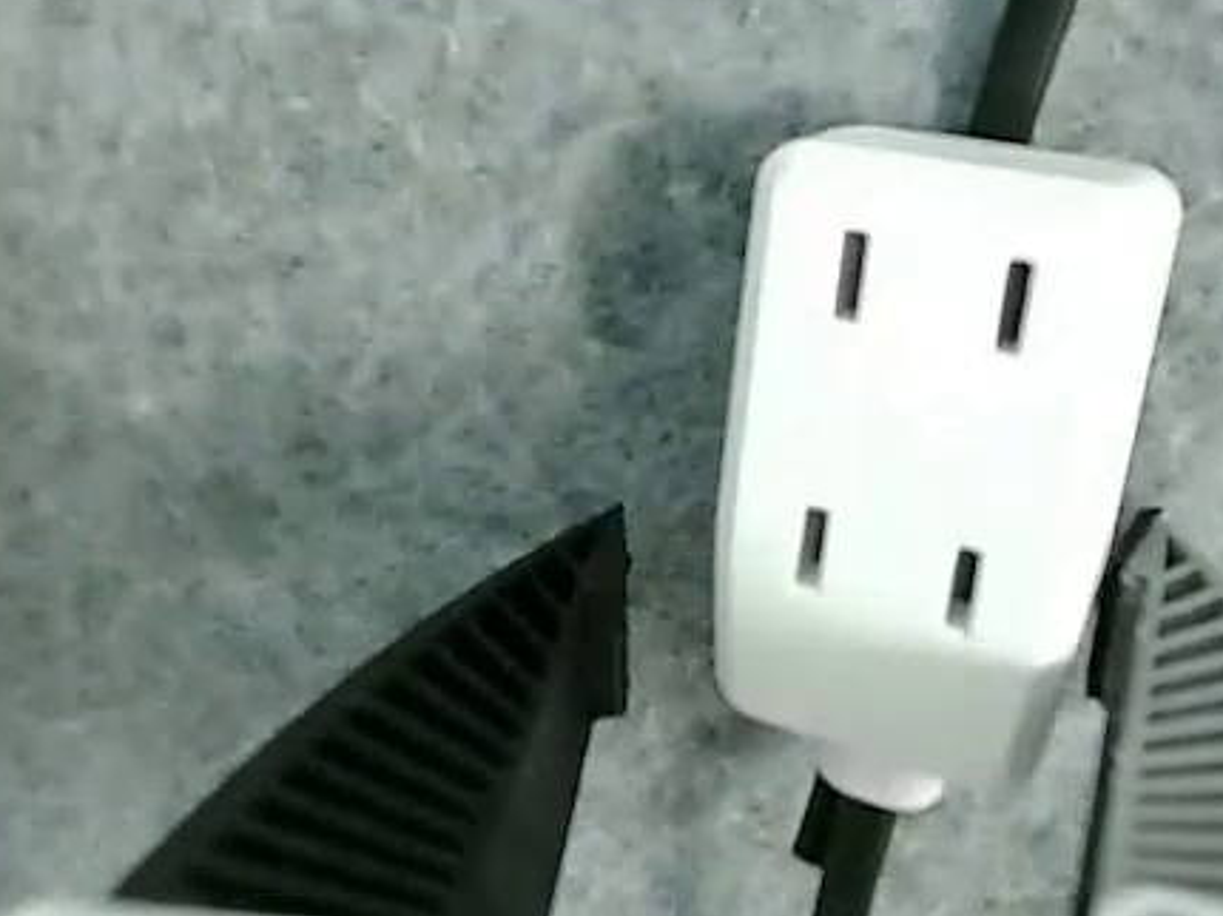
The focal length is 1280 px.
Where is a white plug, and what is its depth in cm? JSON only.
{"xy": [954, 297], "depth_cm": 9.1}
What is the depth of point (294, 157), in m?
0.11
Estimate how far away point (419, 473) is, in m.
0.12
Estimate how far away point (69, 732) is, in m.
0.14
